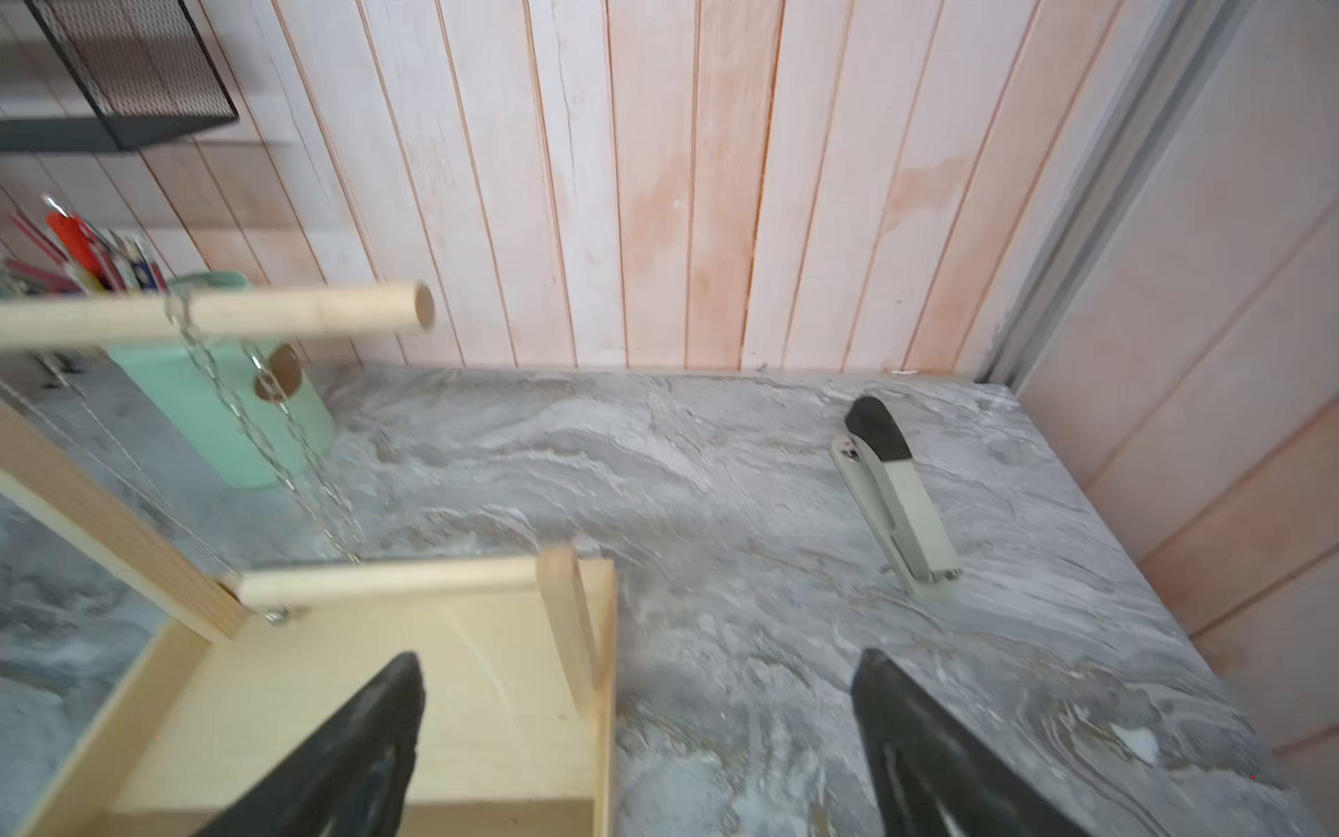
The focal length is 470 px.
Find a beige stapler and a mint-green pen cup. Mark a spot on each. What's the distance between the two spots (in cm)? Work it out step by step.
Beige stapler: pixel (872, 455), depth ≈ 38.7 cm
Mint-green pen cup: pixel (178, 388), depth ≈ 37.1 cm
Offset across the image ≈ 56.1 cm
Depth offset = 38.7 - 37.1 = 1.6 cm
Straight-line distance = √(offset across the image² + depth offset²) = √(56.1² + 1.6²) = 56.1 cm
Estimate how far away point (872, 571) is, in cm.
35.9
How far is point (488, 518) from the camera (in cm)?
41.3
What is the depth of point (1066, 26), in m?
0.36
